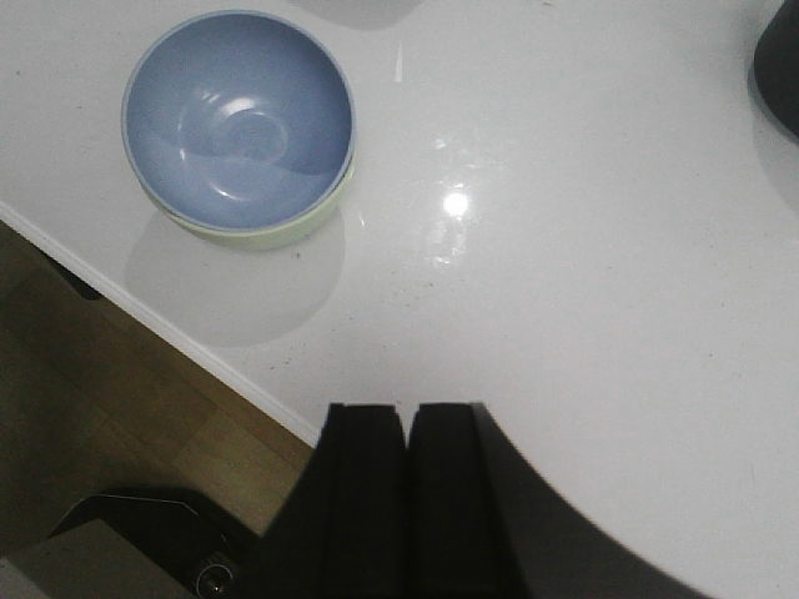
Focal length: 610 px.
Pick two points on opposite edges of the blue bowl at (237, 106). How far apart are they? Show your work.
Physical size ≈ 13.3 cm
Opposite edges: (122, 109), (352, 140)
Size in pixels = √((352 - 122)² + (140 - 109)²) = 232 px
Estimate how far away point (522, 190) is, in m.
0.438
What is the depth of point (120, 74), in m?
0.469
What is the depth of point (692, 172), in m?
0.449
